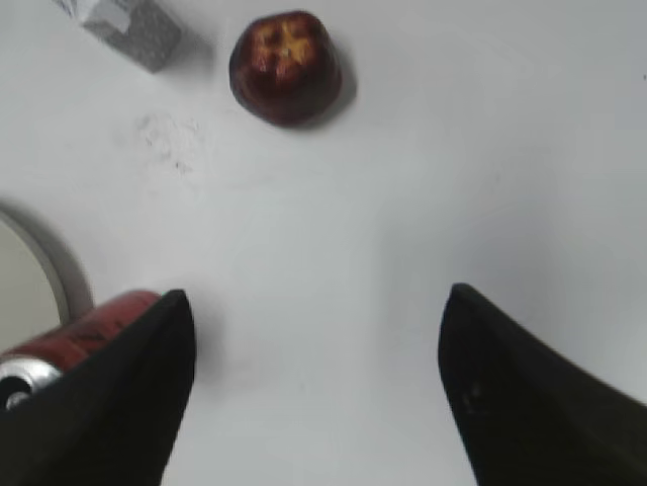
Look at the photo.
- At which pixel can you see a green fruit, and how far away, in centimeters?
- This photo doesn't show any green fruit.
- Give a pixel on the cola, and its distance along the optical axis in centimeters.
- (61, 339), 25.8 cm
